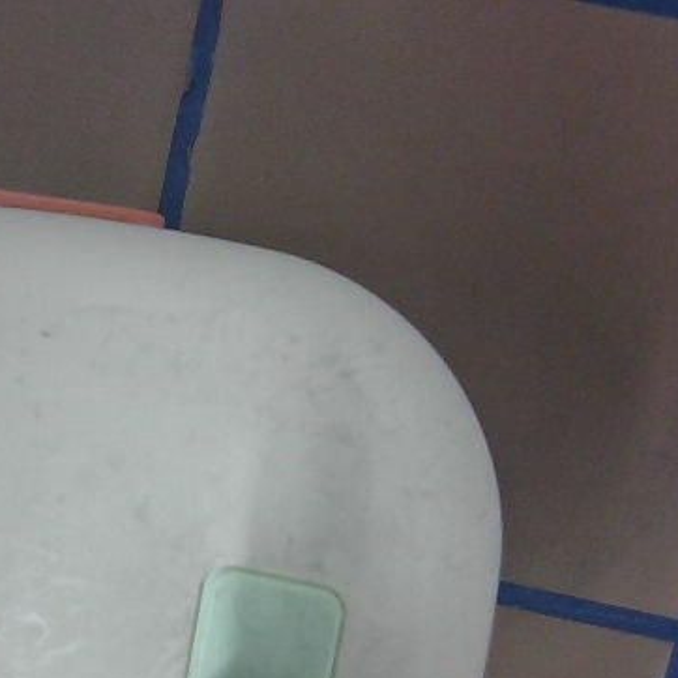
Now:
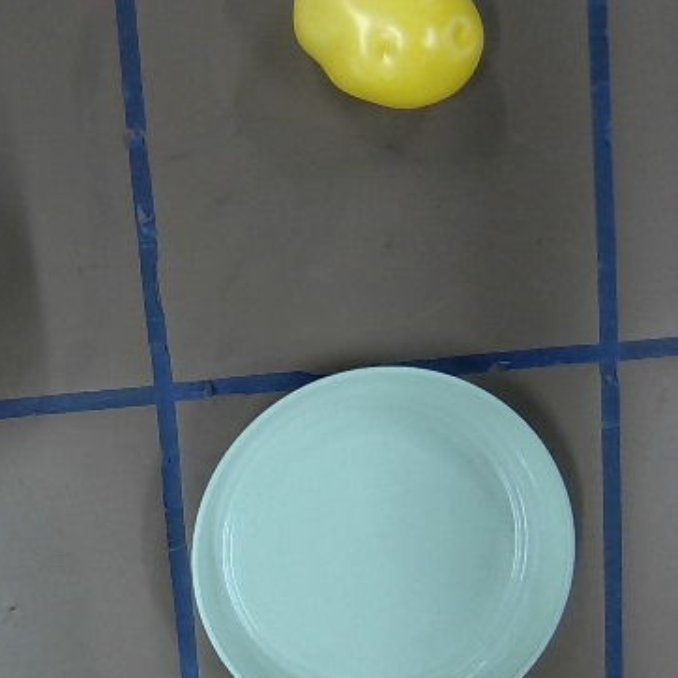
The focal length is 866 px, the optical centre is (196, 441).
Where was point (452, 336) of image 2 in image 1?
out of view
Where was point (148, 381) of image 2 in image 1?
[676, 613]
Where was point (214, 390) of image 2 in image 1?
out of view
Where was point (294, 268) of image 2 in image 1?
out of view
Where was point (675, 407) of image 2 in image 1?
out of view
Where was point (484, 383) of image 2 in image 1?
out of view
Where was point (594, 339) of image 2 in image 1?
out of view
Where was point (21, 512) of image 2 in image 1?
out of view
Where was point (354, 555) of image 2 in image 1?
out of view
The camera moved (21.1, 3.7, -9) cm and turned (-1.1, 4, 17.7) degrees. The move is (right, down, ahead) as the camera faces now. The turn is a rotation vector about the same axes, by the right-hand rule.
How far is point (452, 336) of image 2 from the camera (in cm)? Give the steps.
Match in image 1: out of view, so can't triangulate
Depth by eye ≈ 46.3 cm
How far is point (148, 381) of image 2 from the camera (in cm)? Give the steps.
Match in image 1: (676, 613)
Lens distortion: small
With the camera's turn undone = (676, 613) rotated by (1.1, -4, -17.7) degrees = (625, 451)
Parallax in x = 625 - 148 = 477 px
Pixels from centre = 625 - 196 = 429 px
Depth = (focal length · move right - pixels from centre · move ahead) / parallax = (866 · 21.1 - 429 · (-9)) / 477 = (18272.6 - (-3861)) / 477 = 22133.6 / 477 = 46.4 cm
